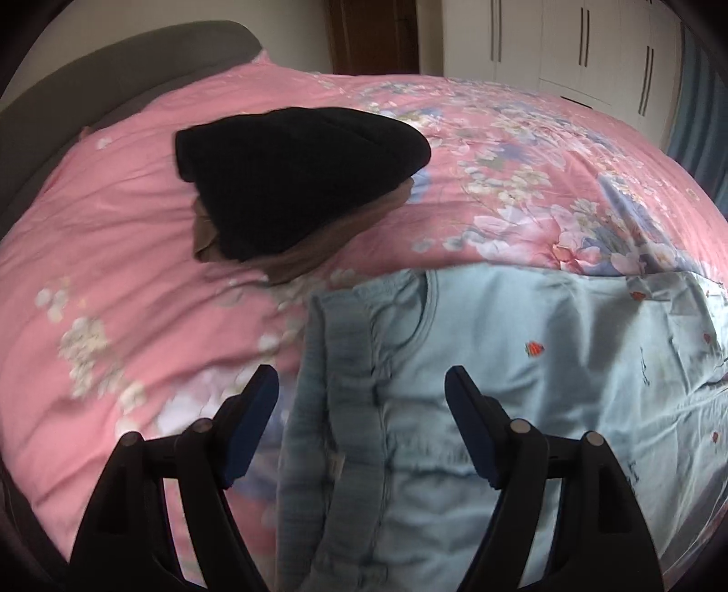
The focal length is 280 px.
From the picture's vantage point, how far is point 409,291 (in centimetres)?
20.1

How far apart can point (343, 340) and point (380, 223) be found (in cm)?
16.1

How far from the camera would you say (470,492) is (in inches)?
5.00

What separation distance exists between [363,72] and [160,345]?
3.413m

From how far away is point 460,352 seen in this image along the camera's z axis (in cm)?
18.3

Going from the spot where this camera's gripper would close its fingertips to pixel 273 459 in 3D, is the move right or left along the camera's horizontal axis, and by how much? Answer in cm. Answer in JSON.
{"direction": "left", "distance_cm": 6.2}

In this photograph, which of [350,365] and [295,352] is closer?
[350,365]

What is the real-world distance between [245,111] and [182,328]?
0.558 m

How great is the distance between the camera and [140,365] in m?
0.192

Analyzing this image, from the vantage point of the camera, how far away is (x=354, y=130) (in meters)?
0.263

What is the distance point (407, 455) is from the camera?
14.6 cm

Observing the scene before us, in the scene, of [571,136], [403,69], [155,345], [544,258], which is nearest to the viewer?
[155,345]

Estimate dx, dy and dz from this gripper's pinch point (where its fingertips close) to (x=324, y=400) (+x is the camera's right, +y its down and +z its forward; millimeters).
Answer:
(-24, 27, 30)

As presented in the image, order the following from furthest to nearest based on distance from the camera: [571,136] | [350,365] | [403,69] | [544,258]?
[403,69] > [571,136] > [544,258] > [350,365]

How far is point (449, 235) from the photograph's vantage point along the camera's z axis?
0.266 meters

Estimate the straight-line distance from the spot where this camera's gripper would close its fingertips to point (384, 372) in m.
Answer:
0.044

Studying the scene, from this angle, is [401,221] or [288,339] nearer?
[288,339]

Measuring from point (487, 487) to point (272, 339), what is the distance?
0.193m

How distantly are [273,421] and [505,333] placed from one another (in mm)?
178

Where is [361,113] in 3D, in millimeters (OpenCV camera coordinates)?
(-4, -226, 289)

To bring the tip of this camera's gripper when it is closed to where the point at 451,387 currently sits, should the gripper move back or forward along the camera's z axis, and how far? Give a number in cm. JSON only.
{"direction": "back", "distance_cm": 2.8}

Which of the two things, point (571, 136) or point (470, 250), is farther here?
point (571, 136)

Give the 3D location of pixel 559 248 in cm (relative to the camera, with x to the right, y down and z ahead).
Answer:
(21.2, -5.3, 24.8)

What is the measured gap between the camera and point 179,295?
0.249 m

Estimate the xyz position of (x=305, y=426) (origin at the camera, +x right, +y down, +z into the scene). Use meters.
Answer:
(-0.036, 0.076, 0.152)

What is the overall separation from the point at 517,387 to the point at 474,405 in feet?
0.353

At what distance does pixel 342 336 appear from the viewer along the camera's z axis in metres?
0.176
